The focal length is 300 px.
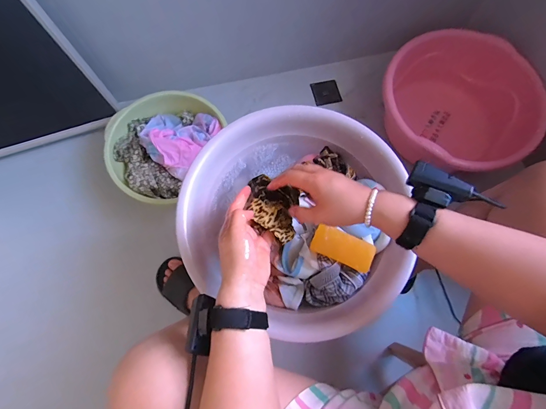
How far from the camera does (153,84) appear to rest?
1050 mm

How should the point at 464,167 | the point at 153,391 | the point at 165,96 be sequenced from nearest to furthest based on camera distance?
the point at 153,391 < the point at 464,167 < the point at 165,96

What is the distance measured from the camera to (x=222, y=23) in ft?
3.216

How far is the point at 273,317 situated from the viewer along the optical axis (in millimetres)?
485

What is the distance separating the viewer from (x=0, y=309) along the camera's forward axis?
3.763 ft

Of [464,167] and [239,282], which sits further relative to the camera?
[464,167]

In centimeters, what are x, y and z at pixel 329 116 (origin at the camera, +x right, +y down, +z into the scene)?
(10.5, -16.5, 55.8)

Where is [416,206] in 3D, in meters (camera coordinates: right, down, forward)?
(0.171, 0.003, 0.354)

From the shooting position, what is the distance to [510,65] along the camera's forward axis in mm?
902

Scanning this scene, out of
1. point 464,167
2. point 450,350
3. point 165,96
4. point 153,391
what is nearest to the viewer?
point 153,391

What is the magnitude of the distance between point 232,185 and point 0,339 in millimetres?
1207

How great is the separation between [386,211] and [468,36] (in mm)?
928

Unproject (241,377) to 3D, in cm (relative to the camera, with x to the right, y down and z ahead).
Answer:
(-3.4, 18.5, 31.7)

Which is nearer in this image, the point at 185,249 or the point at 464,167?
the point at 185,249

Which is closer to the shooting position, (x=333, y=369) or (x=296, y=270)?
(x=296, y=270)

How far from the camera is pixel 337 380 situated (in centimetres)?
84.4

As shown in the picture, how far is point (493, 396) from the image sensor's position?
290 millimetres

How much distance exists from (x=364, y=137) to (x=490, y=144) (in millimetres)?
840

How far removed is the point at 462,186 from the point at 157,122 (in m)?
0.842

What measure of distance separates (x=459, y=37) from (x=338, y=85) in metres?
0.398

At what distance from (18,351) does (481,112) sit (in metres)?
1.925

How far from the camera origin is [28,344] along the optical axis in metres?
1.164

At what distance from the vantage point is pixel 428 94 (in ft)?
3.860
